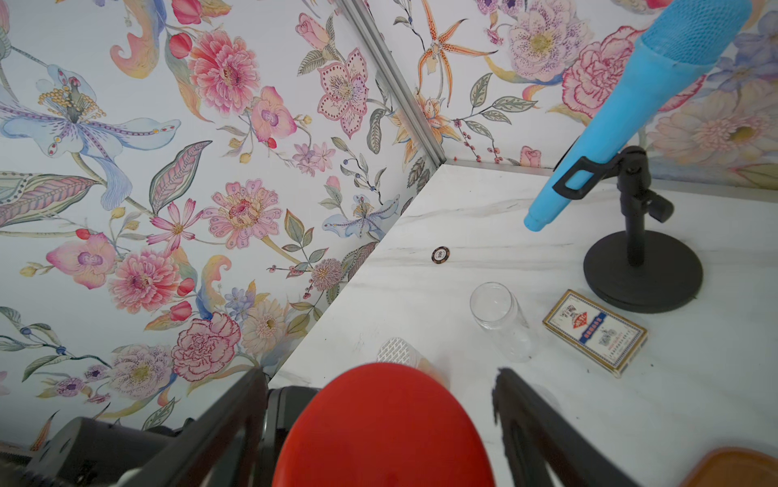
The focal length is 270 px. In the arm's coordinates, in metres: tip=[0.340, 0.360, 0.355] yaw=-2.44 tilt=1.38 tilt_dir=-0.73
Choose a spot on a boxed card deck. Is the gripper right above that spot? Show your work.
Boxed card deck: pixel (595, 331)
Spot straight below the gripper: (381, 388)
Gap right in the image ≈ 0.106 m
Gap up in the image ≈ 0.147 m
Image right, in the arm's axes = (cos(yaw), sin(yaw)) = (cos(-2.44), sin(-2.44)) = (-0.764, -0.645)
Image up, in the arm's axes = (-sin(yaw), cos(yaw)) = (0.645, -0.764)
Move = gap right · image right + gap up · image up = 0.106 · (-0.764, -0.645) + 0.147 · (0.645, -0.764) = (0.014, -0.181) m
New position = tip + move = (0.340, 0.360) + (0.014, -0.181) = (0.354, 0.179) m
Distance to move = √(0.014² + (-0.181)²) = 0.182 m
Lined up (within 0.02 m)? 0.182 ≥ 0.02, so no
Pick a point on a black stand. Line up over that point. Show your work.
Black stand: pixel (642, 270)
Spot straight below the gripper: (381, 388)
Gap right in the image ≈ 0.188 m
Gap up in the image ≈ 0.200 m
Image right, in the arm's axes = (cos(yaw), sin(yaw)) = (cos(-2.44), sin(-2.44)) = (-0.764, -0.645)
Image up, in the arm's axes = (-sin(yaw), cos(yaw)) = (0.645, -0.764)
Move = gap right · image right + gap up · image up = 0.188 · (-0.764, -0.645) + 0.200 · (0.645, -0.764) = (-0.015, -0.274) m
New position = tip + move = (0.340, 0.360) + (-0.015, -0.274) = (0.325, 0.086) m
Distance to move = √((-0.015)² + (-0.274)²) = 0.274 m
Lined up before moving (within 0.02 m)? 0.274 ≥ 0.02, so no
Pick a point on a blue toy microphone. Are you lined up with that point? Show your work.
Blue toy microphone: pixel (631, 105)
Spot straight below the gripper: (381, 388)
Gap right in the image ≈ 0.183 m
Gap up in the image ≈ 0.189 m
Image right, in the arm's axes = (cos(yaw), sin(yaw)) = (cos(-2.44), sin(-2.44)) = (-0.764, -0.645)
Image up, in the arm's axes = (-sin(yaw), cos(yaw)) = (0.645, -0.764)
Move = gap right · image right + gap up · image up = 0.183 · (-0.764, -0.645) + 0.189 · (0.645, -0.764) = (-0.018, -0.262) m
New position = tip + move = (0.340, 0.360) + (-0.018, -0.262) = (0.322, 0.098) m
Distance to move = √((-0.018)² + (-0.262)²) = 0.263 m
Lined up (within 0.02 m)? 0.263 ≥ 0.02, so no
